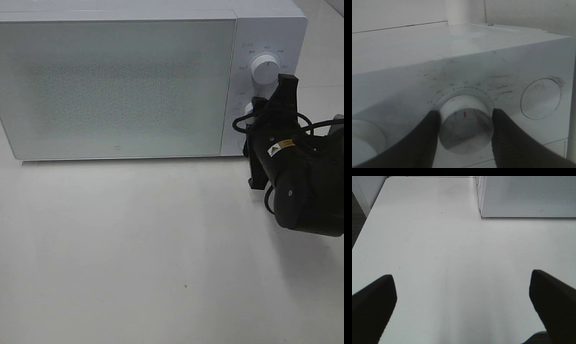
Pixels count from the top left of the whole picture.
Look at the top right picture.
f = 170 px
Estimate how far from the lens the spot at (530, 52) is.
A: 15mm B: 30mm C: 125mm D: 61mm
C
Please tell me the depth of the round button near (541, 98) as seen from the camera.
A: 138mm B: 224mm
A
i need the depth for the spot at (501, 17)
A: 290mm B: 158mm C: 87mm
A
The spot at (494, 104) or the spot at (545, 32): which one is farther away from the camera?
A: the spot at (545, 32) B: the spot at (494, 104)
A
